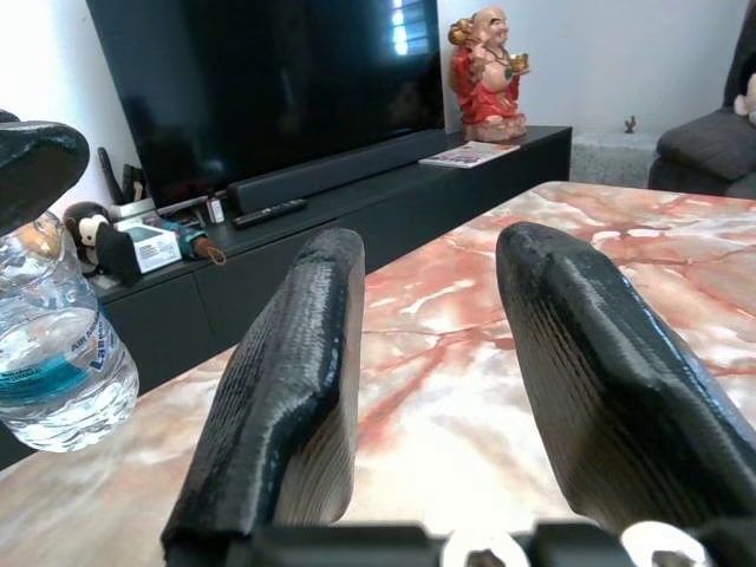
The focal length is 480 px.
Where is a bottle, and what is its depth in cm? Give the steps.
Position in the image: (69, 378)
Endpoints: (69, 234), (69, 450)
Size in the image = 450 - 234 = 216 px
Physical size: about 8.2 cm
Distance from the camera = focal length * physical size / size in the image = 480 * 8.2 / 216 = 18.2 cm
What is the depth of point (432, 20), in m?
1.459
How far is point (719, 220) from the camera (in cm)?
46.4
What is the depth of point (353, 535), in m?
0.049
